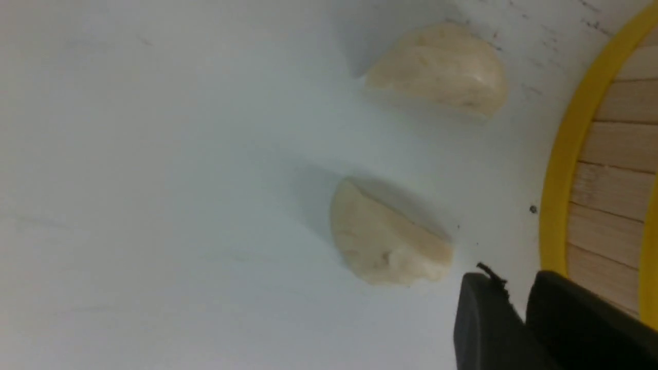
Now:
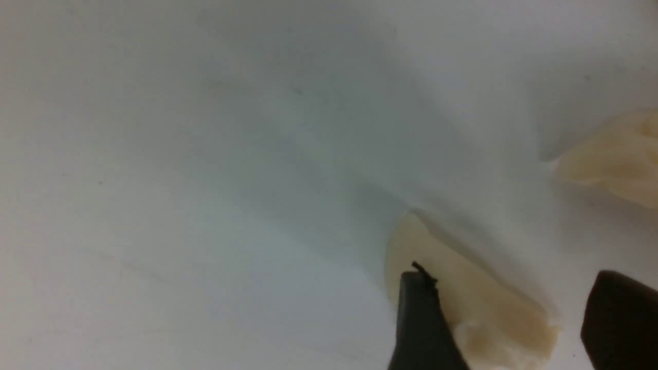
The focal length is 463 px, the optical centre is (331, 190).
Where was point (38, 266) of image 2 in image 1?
out of view
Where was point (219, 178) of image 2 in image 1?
[91, 127]
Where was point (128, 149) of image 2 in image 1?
out of view
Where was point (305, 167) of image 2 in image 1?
[167, 109]
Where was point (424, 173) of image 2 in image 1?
[268, 101]
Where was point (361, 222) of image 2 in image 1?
[224, 148]
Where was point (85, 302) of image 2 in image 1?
out of view
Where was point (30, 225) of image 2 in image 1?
out of view
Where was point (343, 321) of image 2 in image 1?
[224, 231]
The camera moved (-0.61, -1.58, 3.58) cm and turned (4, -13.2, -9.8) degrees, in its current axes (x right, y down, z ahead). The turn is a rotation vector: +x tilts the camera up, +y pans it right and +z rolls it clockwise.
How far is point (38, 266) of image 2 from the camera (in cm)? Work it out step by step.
Match in image 1: out of view, so can't triangulate
Depth: about 13.3 cm
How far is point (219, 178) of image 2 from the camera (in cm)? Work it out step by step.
Match in image 1: (91, 127)
Lens distortion: small
Corrected for the turn = (91, 127) rotated by (-4, 13.2, 9.8) degrees = (225, 136)
Parallax in y = 136 - 178 = -42 px
Pixels from centre = 136 - 190 = -54 px
Depth = (focal length * move down - pixels from centre * move ahead) / parallax = (463 * (-1.58) - (-54) * 3.58) / (-42) = (-731.54 - (-193.32)) / (-42) = -538.22 / (-42) = 12.8 cm
